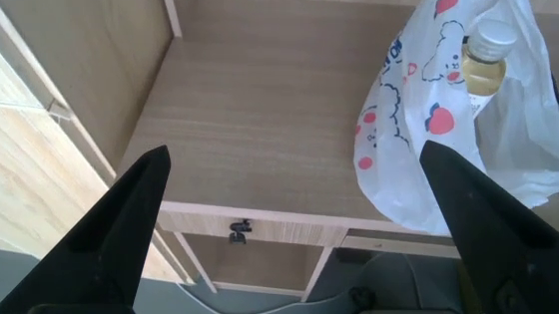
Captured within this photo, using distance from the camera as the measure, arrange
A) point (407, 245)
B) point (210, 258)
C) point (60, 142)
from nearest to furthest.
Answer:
point (60, 142) < point (407, 245) < point (210, 258)

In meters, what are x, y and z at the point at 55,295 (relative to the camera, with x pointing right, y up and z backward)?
(-0.048, -0.030, -0.068)

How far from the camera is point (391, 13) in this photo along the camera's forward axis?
64.9 centimetres

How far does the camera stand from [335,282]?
1.014 m

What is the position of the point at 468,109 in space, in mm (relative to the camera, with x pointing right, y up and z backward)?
(169, 43, -310)

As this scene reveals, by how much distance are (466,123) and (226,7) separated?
493 mm

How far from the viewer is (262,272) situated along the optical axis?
2.991 ft

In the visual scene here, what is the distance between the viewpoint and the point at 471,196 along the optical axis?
0.335 ft

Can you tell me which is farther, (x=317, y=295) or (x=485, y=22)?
(x=317, y=295)

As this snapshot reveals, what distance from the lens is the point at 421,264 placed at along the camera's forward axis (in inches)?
41.74

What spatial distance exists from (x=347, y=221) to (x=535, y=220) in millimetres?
319

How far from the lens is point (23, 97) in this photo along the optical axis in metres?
0.320

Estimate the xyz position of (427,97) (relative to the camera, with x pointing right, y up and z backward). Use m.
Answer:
(0.140, 0.056, -0.327)

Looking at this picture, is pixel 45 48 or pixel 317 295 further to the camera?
pixel 317 295

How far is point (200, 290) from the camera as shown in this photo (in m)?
0.980

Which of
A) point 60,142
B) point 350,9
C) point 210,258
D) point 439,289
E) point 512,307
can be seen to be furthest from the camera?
point 439,289

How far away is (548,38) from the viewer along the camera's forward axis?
2.055ft

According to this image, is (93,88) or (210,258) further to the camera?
(210,258)

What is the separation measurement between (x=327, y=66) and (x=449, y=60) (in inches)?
9.52

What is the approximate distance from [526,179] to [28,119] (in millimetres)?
515

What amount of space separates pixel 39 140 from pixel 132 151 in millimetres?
104

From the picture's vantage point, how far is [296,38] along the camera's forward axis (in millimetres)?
592

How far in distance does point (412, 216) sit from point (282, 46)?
1.185 ft
